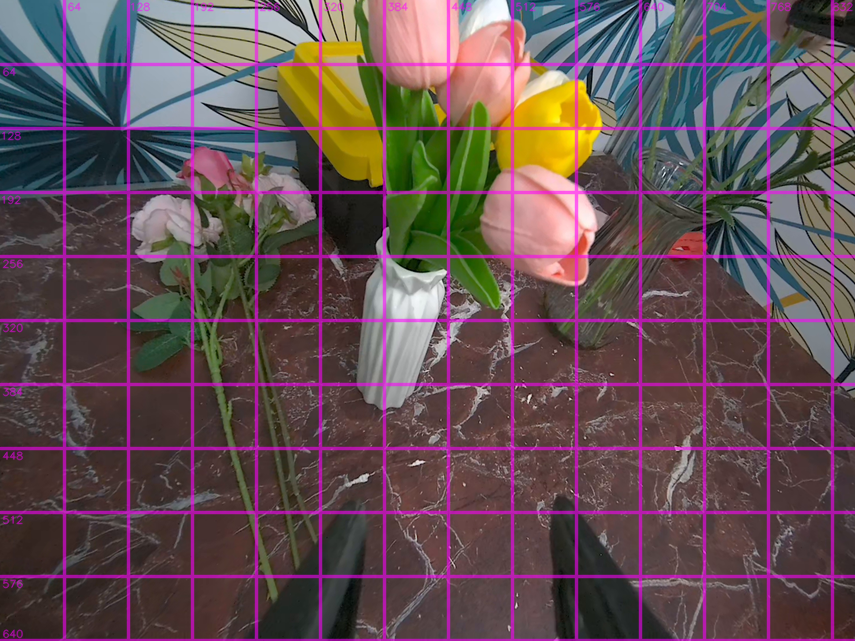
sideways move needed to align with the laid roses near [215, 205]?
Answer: 0.258 metres to the left.
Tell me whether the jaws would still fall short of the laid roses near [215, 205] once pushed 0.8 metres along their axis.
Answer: No.
